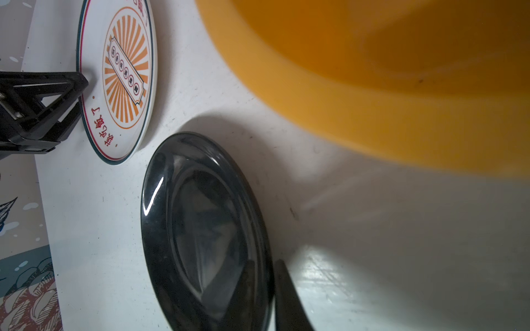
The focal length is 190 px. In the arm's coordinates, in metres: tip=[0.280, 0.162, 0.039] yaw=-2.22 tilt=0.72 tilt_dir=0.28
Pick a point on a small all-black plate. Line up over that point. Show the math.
Small all-black plate: pixel (203, 228)
Where the gripper would land: (285, 247)
Offset right in the picture ≈ -0.062 m
Offset up in the picture ≈ 0.002 m
Picture right, in the arm's axes = (cos(yaw), sin(yaw)) = (cos(-2.22), sin(-2.22)) = (-0.605, -0.797)
Picture up, in the arm's axes = (-sin(yaw), cos(yaw)) = (0.797, -0.605)
Move = offset right × picture right + offset up × picture up = -0.062 × (-0.605, -0.797) + 0.002 × (0.797, -0.605) = (0.039, 0.048) m
Goal = tip + move = (0.280, 0.162) + (0.039, 0.048) = (0.319, 0.210) m
Distance to move = √(0.039² + 0.048²) = 0.062 m
Lined up already (within 0.02 m)? 0.062 ≥ 0.02, so no
